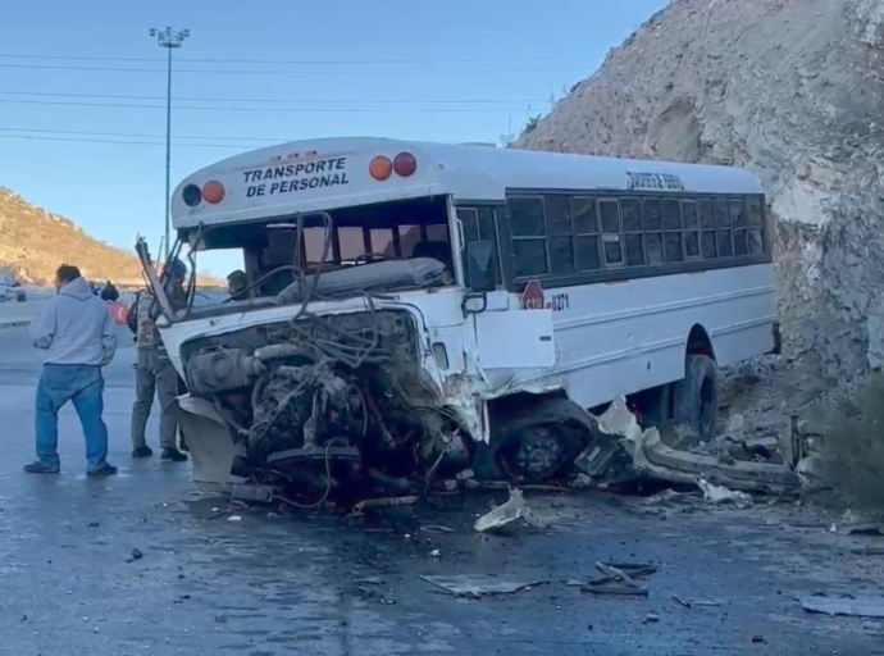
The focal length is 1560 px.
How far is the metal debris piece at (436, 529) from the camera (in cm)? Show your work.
Edges: (419, 528), (453, 529)
Physical size ≈ 23.0 cm
Apparent size = √((453 - 419)² + (529 - 528)²) = 34 px
Distance = focal length · physical size / apparent size = 1560 · 23.0 / 34 = 1055.3 cm
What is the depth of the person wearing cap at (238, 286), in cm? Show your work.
Edges: (237, 269), (237, 299)
Physical size ≈ 23.3 cm
Apparent size = 299 - 269 = 30 px
Distance = focal length · physical size / apparent size = 1560 · 23.3 / 30 = 1211.6 cm
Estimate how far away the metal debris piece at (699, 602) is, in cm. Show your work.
Edges: (671, 597), (720, 605)
Physical size ≈ 26.7 cm
Apparent size = √((720 - 671)² + (605 - 597)²) = 50 px
Distance = focal length · physical size / apparent size = 1560 · 26.7 / 50 = 833.0 cm
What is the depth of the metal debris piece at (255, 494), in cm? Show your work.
Edges: (232, 490), (273, 495)
Physical size ≈ 30.3 cm
Apparent size = √((273 - 232)² + (495 - 490)²) = 41 px
Distance = focal length · physical size / apparent size = 1560 · 30.3 / 41 = 1152.9 cm
